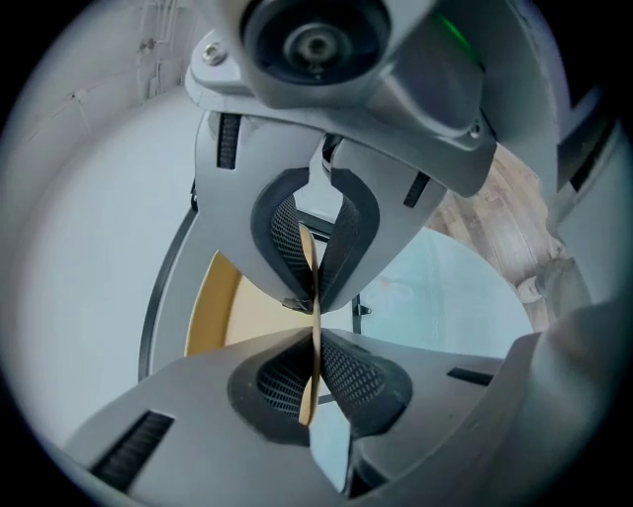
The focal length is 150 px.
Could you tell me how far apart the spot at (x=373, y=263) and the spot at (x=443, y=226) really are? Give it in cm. 119.2
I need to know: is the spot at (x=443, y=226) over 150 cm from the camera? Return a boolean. False
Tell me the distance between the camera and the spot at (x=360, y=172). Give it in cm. 5.6
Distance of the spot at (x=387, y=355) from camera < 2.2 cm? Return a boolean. False
